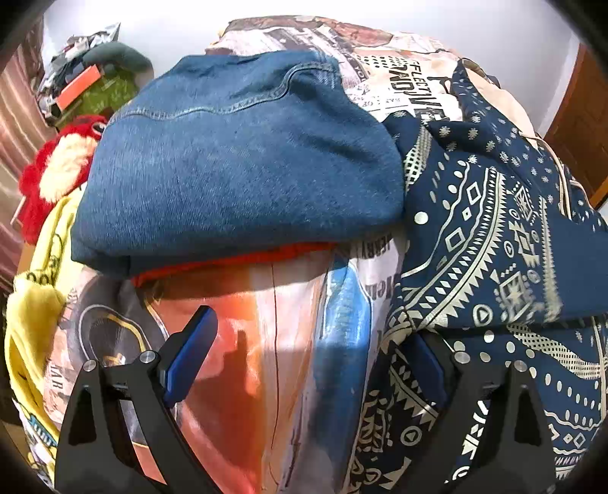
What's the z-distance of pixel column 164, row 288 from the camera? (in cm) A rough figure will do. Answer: 17 cm
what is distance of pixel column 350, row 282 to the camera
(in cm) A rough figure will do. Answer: 15 cm
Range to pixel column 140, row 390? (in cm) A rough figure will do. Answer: 5 cm
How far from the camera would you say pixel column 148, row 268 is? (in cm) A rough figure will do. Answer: 14 cm
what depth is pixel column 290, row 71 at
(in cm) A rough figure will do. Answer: 15 cm
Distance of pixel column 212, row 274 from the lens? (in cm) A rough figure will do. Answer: 18 cm
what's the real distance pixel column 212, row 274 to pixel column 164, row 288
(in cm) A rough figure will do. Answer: 5 cm
